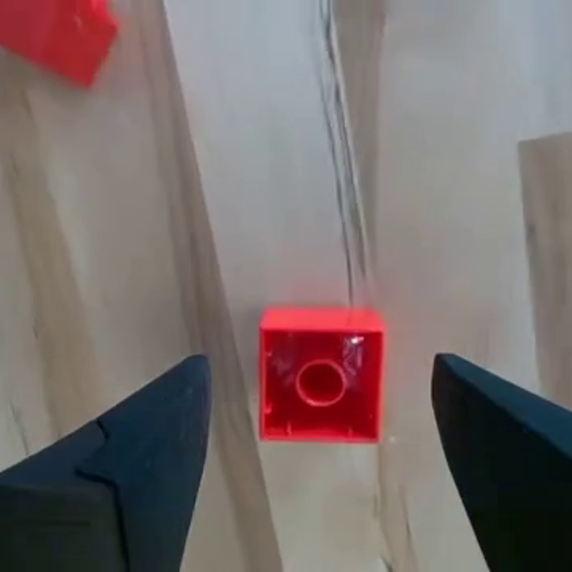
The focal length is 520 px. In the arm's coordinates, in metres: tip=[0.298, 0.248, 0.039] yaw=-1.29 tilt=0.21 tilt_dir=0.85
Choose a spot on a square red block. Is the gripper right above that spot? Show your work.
Square red block: pixel (318, 377)
Going straight down, the gripper lands at: (330, 343)
Gap right in the image ≈ -0.004 m
Gap up in the image ≈ -0.009 m
Image right, in the arm's axes = (cos(yaw), sin(yaw)) = (cos(-1.29), sin(-1.29)) = (0.277, -0.961)
Image up, in the arm's axes = (-sin(yaw), cos(yaw)) = (0.961, 0.277)
Move = gap right × image right + gap up × image up = -0.004 × (0.277, -0.961) + (-0.009) × (0.961, 0.277) = (-0.010, 0.001) m
Goal = tip + move = (0.298, 0.248) + (-0.010, 0.001) = (0.288, 0.249) m
Distance to move = √((-0.010)² + 0.001²) = 0.010 m
Lined up (within 0.02 m)? 0.010 < 0.02, so yes
